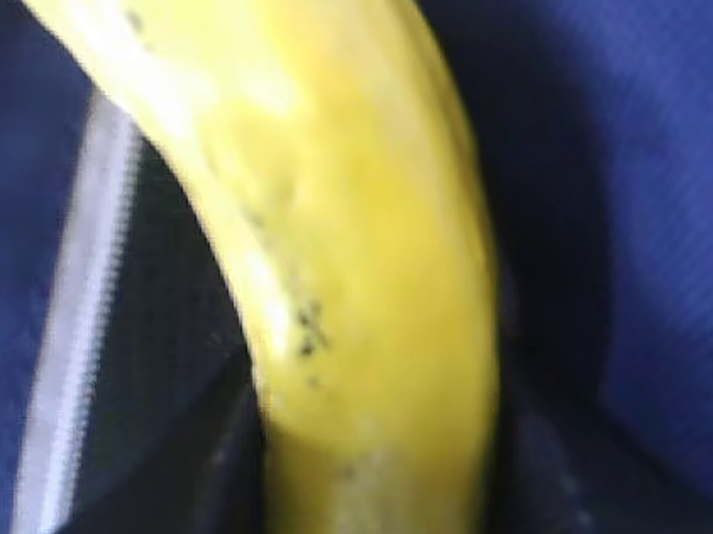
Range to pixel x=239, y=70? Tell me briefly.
The depth is 80 millimeters.
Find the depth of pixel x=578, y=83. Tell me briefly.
That's 96 millimeters.
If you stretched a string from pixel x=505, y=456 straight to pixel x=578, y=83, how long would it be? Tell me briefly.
About 45 millimeters, straight-line.
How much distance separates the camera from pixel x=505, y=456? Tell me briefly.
Roughly 99 millimeters.
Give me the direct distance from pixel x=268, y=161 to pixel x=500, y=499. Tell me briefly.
It's about 49 millimeters.
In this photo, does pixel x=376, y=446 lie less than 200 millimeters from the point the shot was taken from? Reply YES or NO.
YES
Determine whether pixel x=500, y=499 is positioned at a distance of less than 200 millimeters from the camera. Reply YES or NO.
YES
